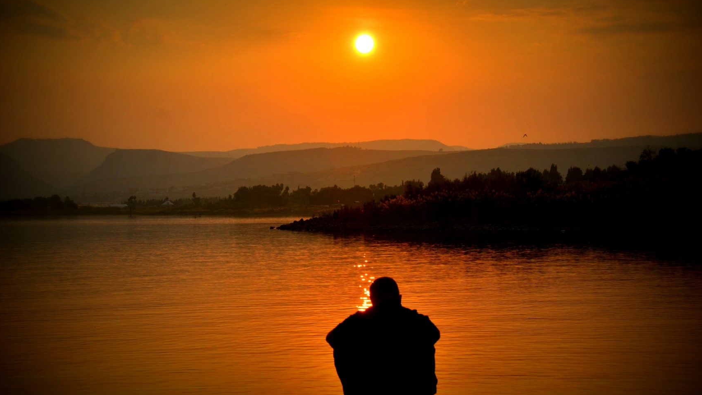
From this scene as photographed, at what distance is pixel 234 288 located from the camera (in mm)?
23502

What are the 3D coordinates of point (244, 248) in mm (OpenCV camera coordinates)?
(-6383, 3066, 43603)

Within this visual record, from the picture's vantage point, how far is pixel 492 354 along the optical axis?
13012 mm

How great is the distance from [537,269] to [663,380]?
15.8 m

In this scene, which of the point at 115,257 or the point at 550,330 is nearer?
the point at 550,330

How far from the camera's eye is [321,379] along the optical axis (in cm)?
1167

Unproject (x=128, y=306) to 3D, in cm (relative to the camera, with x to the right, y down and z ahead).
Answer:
(-601, 295, 1965)

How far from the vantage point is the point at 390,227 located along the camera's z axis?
61.5 meters

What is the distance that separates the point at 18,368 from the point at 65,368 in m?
0.79

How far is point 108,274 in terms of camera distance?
28.9m

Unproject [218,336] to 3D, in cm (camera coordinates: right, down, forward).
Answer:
(-275, 289, 1513)

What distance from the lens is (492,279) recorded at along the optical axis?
2399 cm

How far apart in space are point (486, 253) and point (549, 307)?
1684cm

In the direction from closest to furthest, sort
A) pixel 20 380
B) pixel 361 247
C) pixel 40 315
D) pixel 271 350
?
pixel 20 380 < pixel 271 350 < pixel 40 315 < pixel 361 247

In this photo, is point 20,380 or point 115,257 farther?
point 115,257

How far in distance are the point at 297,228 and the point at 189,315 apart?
5002 centimetres

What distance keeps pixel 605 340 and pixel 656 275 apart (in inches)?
446

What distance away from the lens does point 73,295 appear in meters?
22.3

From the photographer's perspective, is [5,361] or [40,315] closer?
[5,361]

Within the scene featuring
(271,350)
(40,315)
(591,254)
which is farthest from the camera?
(591,254)

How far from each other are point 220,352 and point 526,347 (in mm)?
5656

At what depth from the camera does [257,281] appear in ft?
83.8

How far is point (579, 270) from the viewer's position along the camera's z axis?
86.0ft
